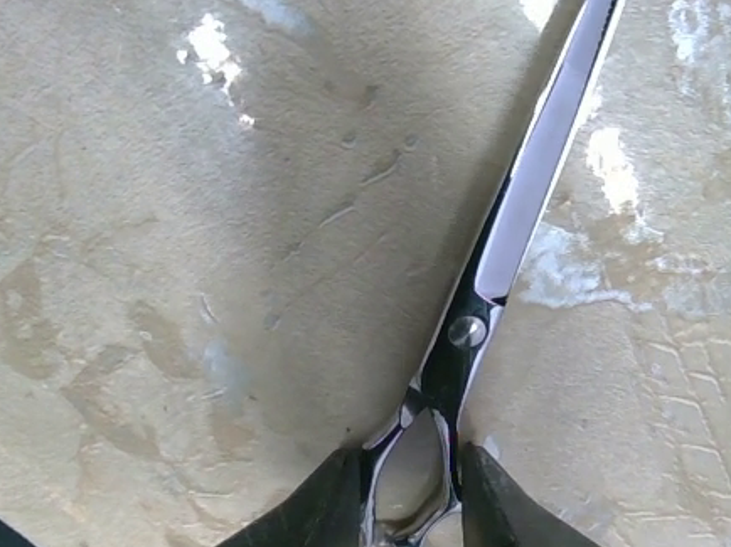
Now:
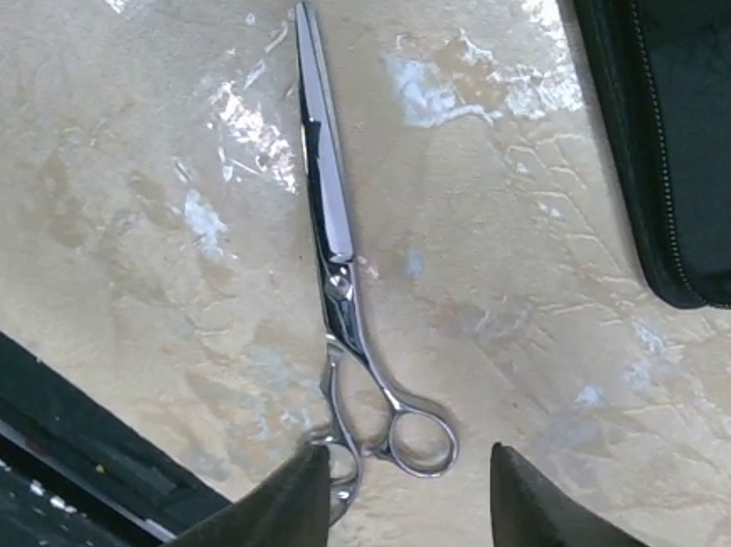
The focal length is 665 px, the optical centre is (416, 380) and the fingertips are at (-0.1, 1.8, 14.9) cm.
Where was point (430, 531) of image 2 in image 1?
out of view
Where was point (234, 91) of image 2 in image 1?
[305, 226]
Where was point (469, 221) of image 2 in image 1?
[573, 416]
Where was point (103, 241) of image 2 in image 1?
[80, 377]
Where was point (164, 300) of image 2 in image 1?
[153, 453]
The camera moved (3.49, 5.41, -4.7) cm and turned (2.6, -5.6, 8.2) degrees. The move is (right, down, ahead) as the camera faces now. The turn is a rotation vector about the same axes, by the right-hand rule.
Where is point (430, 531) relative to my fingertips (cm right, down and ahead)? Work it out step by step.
In image 1: out of view, so can't triangulate
Depth by eye ≈ 25.2 cm
Right of the camera = (x - centre x) * depth / focal length = (430 - 416) * 25.2 / 665 = 0.5 cm
Down from the camera = (y - centre y) * depth / focal length = (531 - 380) * 25.2 / 665 = 5.7 cm
Offset = (right, down, depth) - fingertips = (0.5, 5.7, 25.2) - (-0.1, 1.8, 14.9) = (0.6, 3.9, 10.3) cm
Between the fingers? no
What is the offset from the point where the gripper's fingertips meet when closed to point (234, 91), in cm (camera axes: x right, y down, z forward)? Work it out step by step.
In image 1: (305, 226)
Lens distortion: small
Corrected for the turn = (305, 226) rotated by (-2.6, 5.6, -8.2) degrees = (353, 272)
Shift in y = 272 - 91 = 181 px
Pixels from centre = 272 - 380 = -108 px
Depth = (focal length * move down - pixels from centre * move ahead) / shift = (665 * 5.41 - (-108) * (-4.7)) / 181 = (3597.65 - 507.6) / 181 = 3090.05 / 181 = 17.1 cm
Right of the camera = (x - centre x) * depth / focal length = (234 - 416) * 17.1 / 665 = -4.7 cm
Down from the camera = (y - centre y) * depth / focal length = (91 - 380) * 17.1 / 665 = -7.4 cm
Offset = (right, down, depth) - fingertips = (-4.7, -7.4, 17.1) - (-0.1, 1.8, 14.9) = (-4.6, -9.2, 2.2) cm
Between the fingers? no
